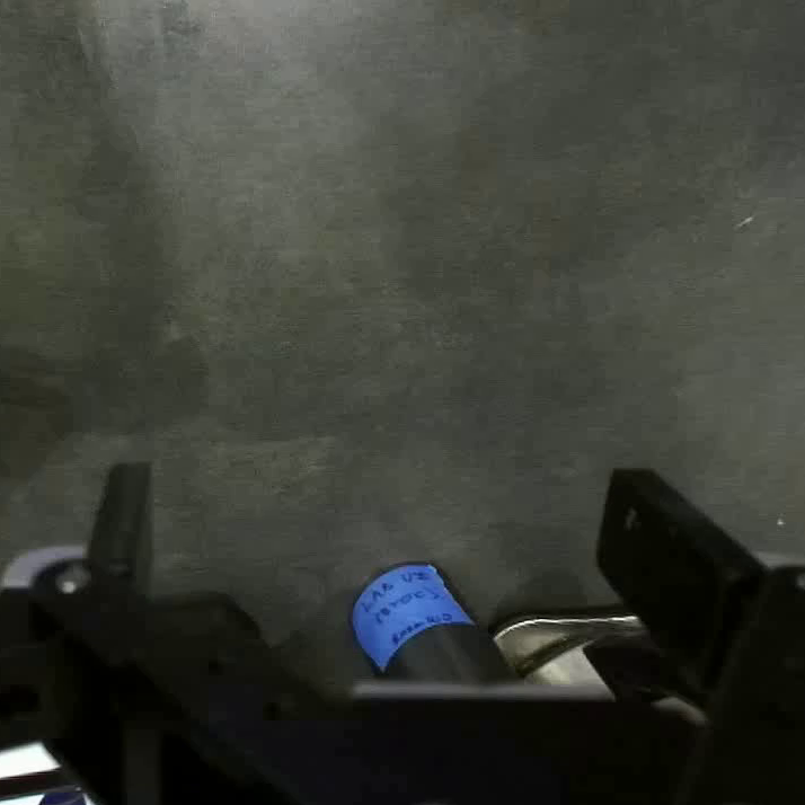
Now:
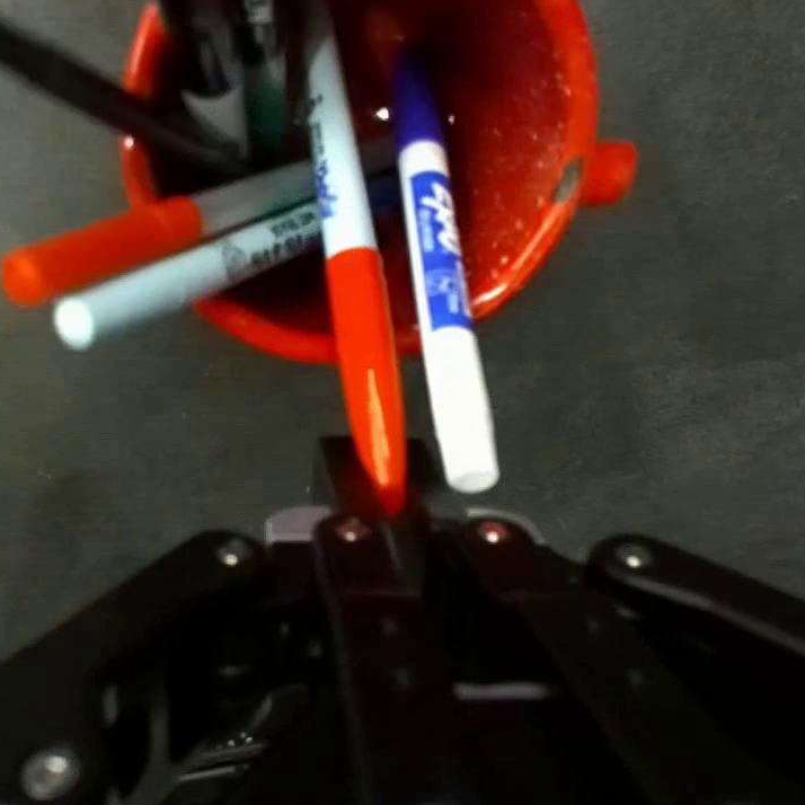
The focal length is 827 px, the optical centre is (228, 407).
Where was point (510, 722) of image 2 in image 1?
on the gripper
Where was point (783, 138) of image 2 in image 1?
[277, 305]
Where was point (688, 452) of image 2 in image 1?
[231, 496]
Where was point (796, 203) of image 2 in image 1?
[290, 345]
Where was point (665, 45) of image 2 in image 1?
[194, 245]
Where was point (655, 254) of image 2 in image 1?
[198, 371]
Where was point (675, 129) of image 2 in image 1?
[205, 296]
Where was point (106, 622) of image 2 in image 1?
on the gripper
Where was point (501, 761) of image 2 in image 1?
on the gripper
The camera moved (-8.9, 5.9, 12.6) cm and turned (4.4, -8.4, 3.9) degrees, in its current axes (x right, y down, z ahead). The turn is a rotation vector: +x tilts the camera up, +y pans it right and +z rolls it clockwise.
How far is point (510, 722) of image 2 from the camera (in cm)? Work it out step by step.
Match in image 1: it moves with the camera, so can't triangulate
Estimated depth: about 9.0 cm
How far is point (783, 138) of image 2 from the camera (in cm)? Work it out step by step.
Match in image 1: (277, 305)
Lens distortion: small
Without the rotation = (277, 305) rotated by (-4.4, 8.4, -3.9) degrees = (395, 360)
Parallax in x = 395 - 783 = -388 px
Pixels from centre = 395 - 228 = 167 px
Depth = (focal length * move right - pixels from centre * move ahead) / parallax = (827 * (-8.9) - 167 * 12.6) / (-388) = (-7360.3 - 2104.2) / (-388) = -9464.5 / (-388) = 24.4 cm
